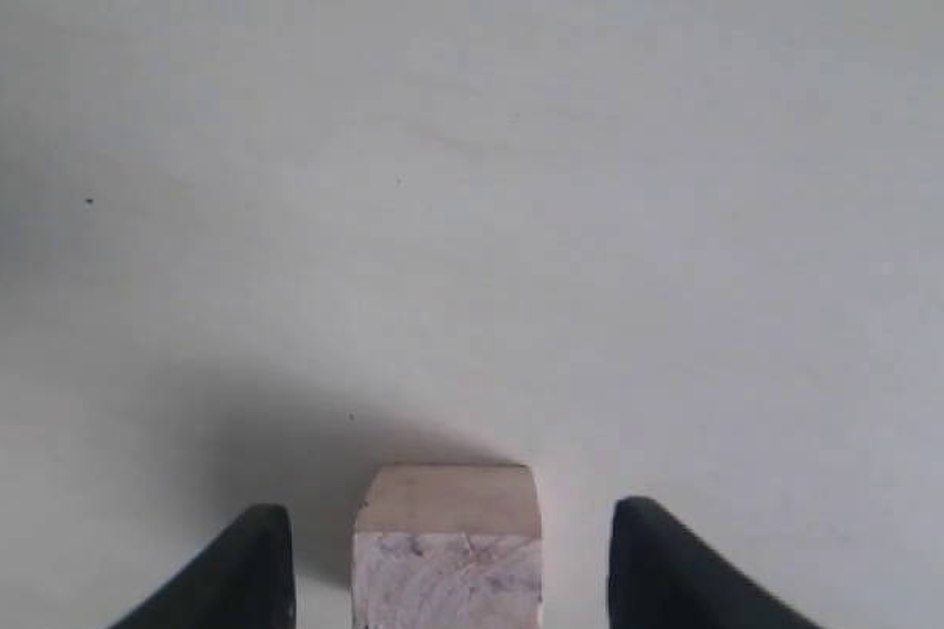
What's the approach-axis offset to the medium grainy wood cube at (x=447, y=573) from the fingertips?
Approximately 2.8 centimeters.

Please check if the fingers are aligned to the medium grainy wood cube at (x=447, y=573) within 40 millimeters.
Yes.

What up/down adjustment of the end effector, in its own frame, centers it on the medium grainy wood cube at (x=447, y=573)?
2.4 centimeters down.

